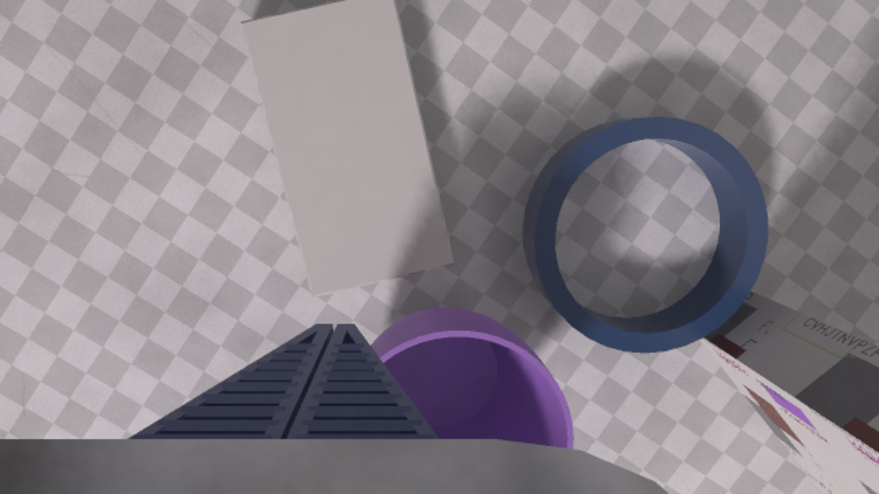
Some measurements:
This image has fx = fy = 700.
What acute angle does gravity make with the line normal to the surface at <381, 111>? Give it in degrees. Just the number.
0
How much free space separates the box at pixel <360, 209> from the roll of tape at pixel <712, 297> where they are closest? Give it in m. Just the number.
0.030
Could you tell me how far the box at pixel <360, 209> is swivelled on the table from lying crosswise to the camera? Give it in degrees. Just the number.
77
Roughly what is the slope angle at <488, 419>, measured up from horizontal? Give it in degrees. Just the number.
68
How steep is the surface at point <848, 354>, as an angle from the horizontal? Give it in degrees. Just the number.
90
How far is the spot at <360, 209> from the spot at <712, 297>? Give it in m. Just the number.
0.145
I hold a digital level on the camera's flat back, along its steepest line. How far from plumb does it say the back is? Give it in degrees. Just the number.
80
